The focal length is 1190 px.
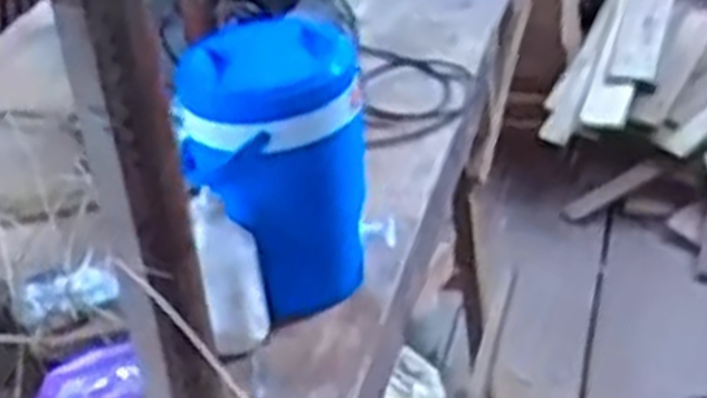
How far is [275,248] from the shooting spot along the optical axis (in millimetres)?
1142

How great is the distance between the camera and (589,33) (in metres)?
2.326

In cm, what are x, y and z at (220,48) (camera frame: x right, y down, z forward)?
(-13.1, -14.8, 116.2)

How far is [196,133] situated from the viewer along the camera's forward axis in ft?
3.552

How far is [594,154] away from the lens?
2332 mm

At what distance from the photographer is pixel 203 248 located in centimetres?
108.2

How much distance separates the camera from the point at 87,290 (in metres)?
1.207

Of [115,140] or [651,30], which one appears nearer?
[115,140]

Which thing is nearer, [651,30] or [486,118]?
[486,118]

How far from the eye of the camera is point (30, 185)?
1.356 m

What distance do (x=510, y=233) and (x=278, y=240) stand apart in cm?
105.8

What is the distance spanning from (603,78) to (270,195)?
1344 mm

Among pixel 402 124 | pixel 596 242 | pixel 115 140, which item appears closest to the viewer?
pixel 115 140

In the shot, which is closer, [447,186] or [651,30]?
[447,186]

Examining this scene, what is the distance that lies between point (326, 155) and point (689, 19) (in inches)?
54.84

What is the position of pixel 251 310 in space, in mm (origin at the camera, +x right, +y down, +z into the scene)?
(-96, 105, 1120)

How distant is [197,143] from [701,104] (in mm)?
1499

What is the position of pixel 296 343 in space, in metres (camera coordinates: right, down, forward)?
(-0.054, 0.138, 1.144)

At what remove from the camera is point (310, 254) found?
1147 mm

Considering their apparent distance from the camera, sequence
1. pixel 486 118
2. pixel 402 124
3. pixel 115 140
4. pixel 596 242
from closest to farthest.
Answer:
pixel 115 140
pixel 402 124
pixel 486 118
pixel 596 242

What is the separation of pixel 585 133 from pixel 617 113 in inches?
2.84

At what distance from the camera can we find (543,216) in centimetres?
224.7

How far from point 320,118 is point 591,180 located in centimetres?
136.7
